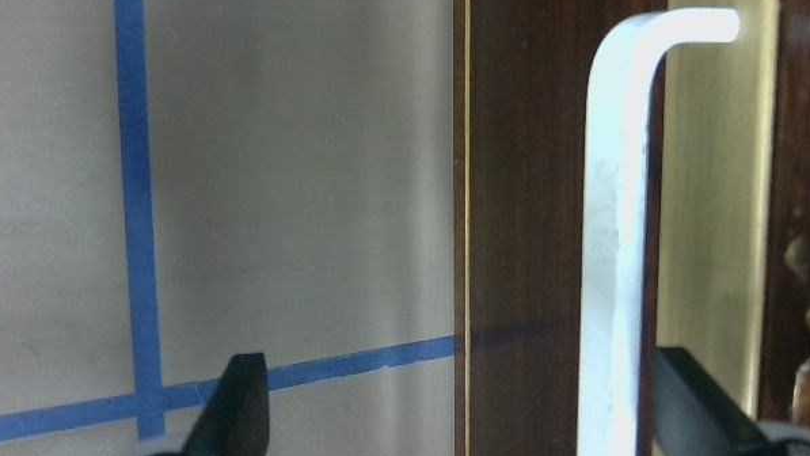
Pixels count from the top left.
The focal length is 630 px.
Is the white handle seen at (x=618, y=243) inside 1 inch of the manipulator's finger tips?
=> no
